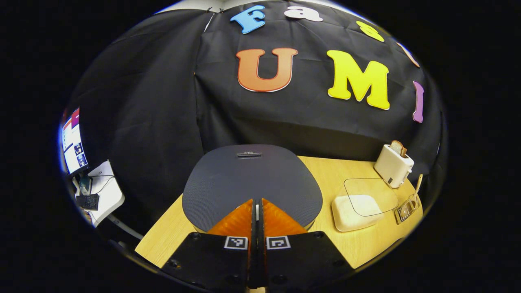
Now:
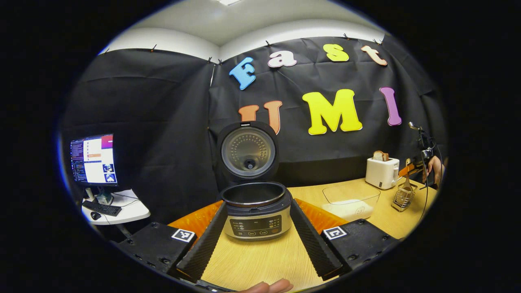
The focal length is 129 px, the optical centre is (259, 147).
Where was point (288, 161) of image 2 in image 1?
[295, 123]
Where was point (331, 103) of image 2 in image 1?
[362, 70]
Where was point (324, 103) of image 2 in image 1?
[353, 67]
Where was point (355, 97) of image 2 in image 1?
[389, 75]
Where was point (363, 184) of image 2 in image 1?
[371, 171]
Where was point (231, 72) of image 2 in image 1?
[233, 18]
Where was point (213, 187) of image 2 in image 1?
[197, 147]
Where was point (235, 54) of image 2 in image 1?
[242, 3]
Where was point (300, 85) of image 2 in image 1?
[325, 40]
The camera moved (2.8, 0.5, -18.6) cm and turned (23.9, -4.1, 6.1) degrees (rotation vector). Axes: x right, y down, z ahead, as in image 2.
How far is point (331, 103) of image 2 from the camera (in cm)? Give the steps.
Same point in image 1: (362, 70)
Lens distortion: too large to triangulate
Estimated depth ≈ 60.9 cm
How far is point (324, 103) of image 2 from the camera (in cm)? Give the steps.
Same point in image 1: (353, 67)
Lens distortion: too large to triangulate
Estimated depth ≈ 62.7 cm
